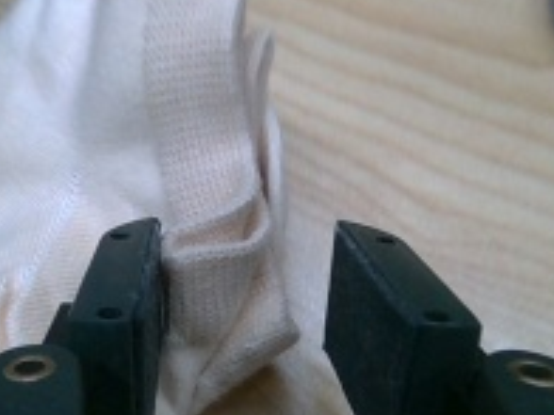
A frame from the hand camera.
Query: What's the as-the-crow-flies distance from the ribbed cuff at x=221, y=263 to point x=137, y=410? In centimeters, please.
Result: 2.9
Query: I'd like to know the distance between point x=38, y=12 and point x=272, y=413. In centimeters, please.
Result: 9.3
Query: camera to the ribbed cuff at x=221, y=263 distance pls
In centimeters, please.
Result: 9.3
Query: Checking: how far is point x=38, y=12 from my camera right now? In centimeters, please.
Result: 12.3
